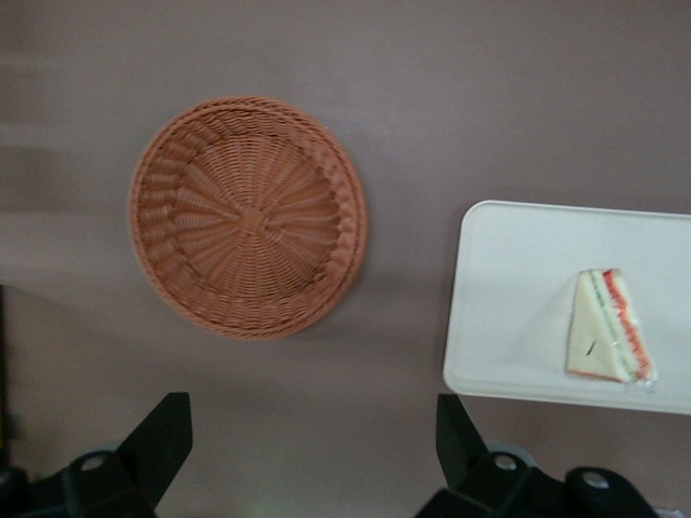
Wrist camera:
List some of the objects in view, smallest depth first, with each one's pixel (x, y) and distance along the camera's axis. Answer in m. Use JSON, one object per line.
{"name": "brown wicker basket", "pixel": [247, 216], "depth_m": 0.541}
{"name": "white rectangular tray", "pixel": [518, 264], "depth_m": 0.544}

